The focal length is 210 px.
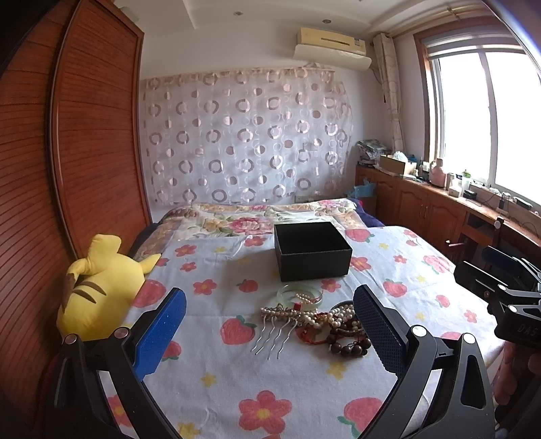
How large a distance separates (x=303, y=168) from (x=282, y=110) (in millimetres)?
673

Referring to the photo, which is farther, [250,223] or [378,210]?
[378,210]

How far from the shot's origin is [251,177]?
215.1 cm

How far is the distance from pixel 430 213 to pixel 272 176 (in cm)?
159.0

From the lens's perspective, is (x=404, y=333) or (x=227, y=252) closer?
(x=404, y=333)

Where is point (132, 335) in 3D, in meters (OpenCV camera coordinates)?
(-0.055, 0.043, 0.062)

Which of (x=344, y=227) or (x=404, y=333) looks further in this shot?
(x=344, y=227)

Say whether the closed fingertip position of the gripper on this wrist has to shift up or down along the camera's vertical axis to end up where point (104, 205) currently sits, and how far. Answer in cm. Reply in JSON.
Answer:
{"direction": "up", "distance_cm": 15.1}

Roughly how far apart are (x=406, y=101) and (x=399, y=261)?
221.0 cm

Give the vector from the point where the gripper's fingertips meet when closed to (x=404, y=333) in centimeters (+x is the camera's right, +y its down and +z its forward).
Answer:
(5.4, 0.7, -6.8)

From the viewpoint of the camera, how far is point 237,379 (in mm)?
192

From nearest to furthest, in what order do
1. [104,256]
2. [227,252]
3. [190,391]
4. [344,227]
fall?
1. [190,391]
2. [227,252]
3. [104,256]
4. [344,227]

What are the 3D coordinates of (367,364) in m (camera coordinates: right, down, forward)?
(0.118, 0.165, 0.195)

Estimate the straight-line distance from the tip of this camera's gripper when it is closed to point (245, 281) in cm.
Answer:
24.0

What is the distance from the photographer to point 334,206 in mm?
1464

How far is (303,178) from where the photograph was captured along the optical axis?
2217mm

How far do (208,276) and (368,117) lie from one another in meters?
2.521

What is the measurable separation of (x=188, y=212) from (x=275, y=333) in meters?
1.244

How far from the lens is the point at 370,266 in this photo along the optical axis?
15.10 inches

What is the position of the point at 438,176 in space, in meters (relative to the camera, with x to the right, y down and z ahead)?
(1.407, -0.445, 1.283)

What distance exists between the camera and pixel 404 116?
167.0cm

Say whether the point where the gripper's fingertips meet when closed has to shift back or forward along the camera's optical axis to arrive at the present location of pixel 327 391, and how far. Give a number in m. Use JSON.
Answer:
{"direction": "forward", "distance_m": 0.040}

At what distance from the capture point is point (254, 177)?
2.161 metres

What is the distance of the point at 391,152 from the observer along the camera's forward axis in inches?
75.85

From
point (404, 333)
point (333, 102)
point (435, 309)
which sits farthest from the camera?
point (333, 102)

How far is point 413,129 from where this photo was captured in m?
1.620

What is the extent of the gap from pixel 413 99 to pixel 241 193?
2183 mm
